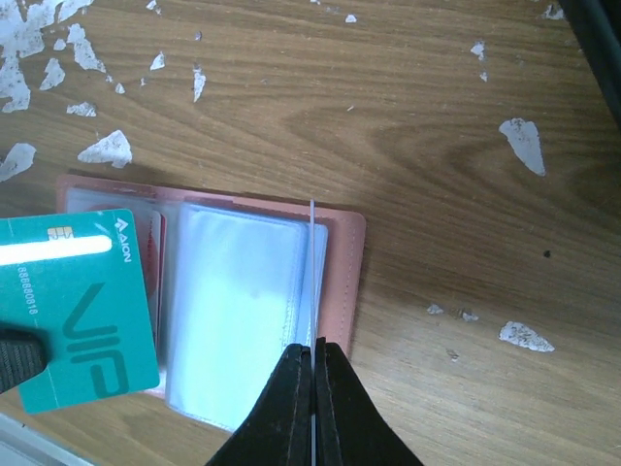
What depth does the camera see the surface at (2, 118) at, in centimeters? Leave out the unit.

20.8

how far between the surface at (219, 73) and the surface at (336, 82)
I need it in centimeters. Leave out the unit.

5.3

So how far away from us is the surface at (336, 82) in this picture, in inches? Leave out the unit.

6.0

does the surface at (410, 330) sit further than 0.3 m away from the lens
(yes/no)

no

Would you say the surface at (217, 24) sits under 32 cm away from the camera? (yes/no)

yes

